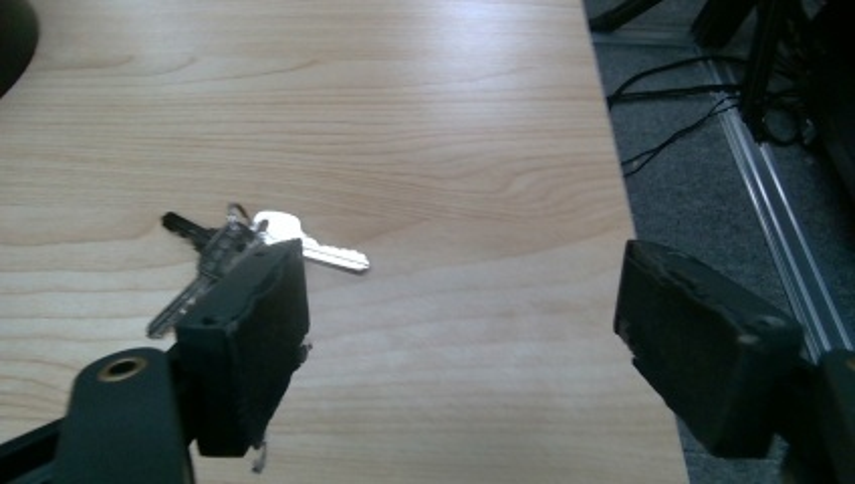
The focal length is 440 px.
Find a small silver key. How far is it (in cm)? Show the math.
Position in the image: (283, 228)
Endpoints: (255, 220), (368, 263)
Span in pixels = √((368 - 255)² + (263 - 220)²) = 121 px
Real span ≈ 5.1 cm
Depth = focal length · real span / span in pixels = 440 · 5.1 / 121 = 18.5 cm
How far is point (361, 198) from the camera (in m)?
0.189
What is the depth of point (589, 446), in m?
0.143
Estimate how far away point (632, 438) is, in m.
0.144
